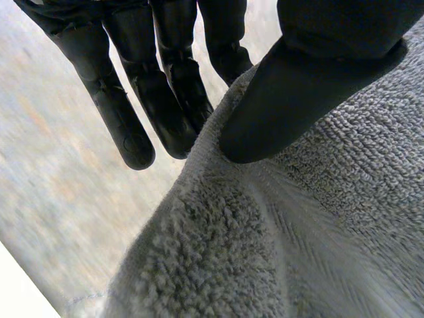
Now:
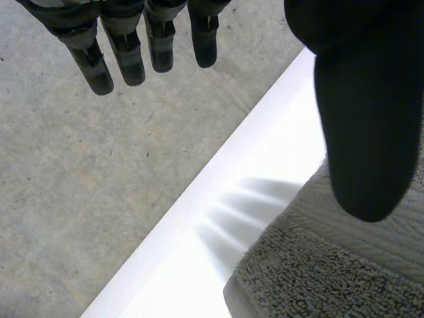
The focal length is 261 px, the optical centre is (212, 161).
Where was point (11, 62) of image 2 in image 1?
[129, 168]
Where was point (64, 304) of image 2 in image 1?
out of view
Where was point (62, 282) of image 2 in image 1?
out of view
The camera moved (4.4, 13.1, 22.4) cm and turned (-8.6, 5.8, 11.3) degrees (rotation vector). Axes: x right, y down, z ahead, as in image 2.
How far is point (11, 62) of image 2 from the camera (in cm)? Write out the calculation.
Same point in image 1: (129, 168)
Lens distortion: small
Without the rotation = (129, 168) rotated by (8.6, -5.8, -11.3) degrees = (98, 148)
Shift in x = 98 − 11 = 87 px
Pixels from centre = 98 − 212 = -114 px
Depth = (focal length × move right − pixels from centre × move ahead) / shift = (261 × 4.4 − (-114) × 22.4) / 87 = (1148.4 − (-2553.6)) / 87 = 3702 / 87 = 42.6 cm
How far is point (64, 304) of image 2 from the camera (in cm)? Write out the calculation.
Same point in image 1: out of view, so can't triangulate
Depth by eye ≈ 45.0 cm
